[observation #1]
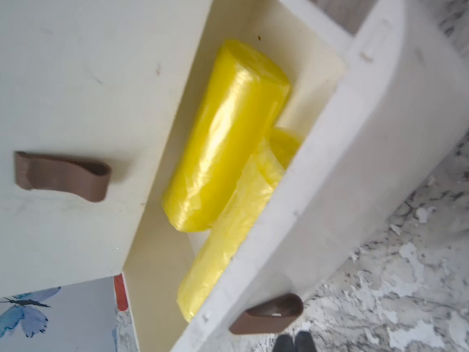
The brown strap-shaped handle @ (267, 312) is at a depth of thirteen centimetres.
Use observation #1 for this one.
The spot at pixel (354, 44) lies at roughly seven centimetres from the camera.
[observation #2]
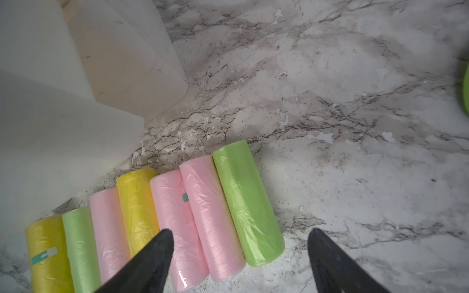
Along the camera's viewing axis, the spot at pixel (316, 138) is twenty-two centimetres out.
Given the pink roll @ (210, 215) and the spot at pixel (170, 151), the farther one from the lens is the spot at pixel (170, 151).
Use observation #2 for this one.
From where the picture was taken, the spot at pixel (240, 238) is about nineteen centimetres away.
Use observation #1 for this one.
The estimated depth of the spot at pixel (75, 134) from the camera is fifteen centimetres.
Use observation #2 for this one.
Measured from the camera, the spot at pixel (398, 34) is twenty-two centimetres away.
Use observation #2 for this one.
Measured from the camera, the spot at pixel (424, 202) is nineteen centimetres away.
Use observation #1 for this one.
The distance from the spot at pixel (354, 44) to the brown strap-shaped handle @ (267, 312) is twelve centimetres.
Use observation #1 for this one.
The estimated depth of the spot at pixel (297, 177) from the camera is eight centimetres.
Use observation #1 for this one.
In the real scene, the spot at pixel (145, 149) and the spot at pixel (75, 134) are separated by three centimetres, point to point.
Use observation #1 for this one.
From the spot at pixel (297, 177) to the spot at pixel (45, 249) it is eighteen centimetres.
